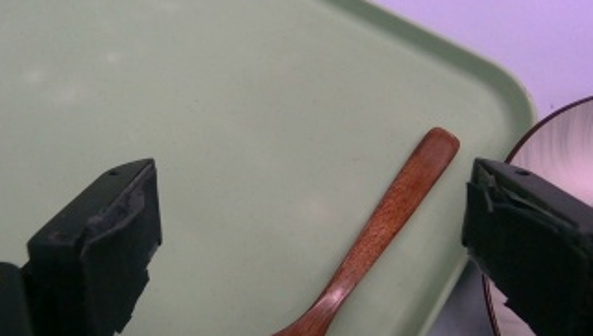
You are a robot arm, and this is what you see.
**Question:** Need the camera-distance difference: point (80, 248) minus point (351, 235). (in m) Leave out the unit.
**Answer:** -0.110

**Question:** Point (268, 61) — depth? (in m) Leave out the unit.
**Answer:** 0.215

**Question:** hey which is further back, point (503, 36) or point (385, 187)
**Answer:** point (503, 36)

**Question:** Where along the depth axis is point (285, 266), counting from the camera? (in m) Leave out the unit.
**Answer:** 0.167

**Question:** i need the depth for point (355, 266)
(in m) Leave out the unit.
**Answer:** 0.159

